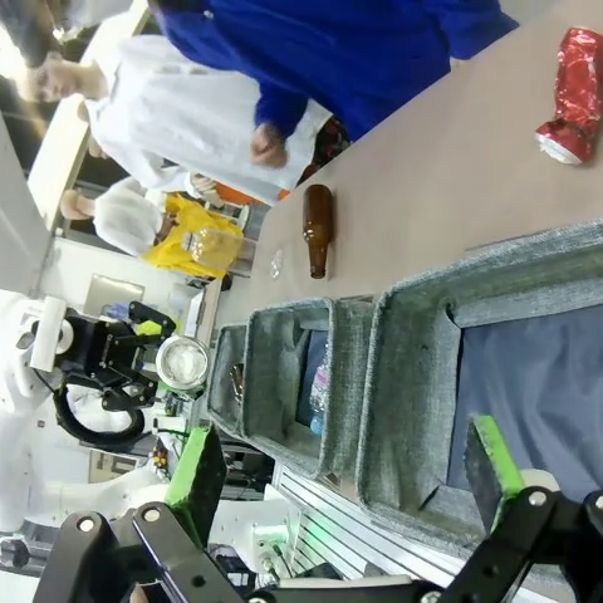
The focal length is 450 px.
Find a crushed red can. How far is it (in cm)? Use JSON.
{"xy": [588, 55], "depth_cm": 30.4}
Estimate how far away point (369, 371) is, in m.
0.43
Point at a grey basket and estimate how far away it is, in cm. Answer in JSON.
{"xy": [278, 332], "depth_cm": 78.8}
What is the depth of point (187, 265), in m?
2.56
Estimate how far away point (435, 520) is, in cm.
37.1
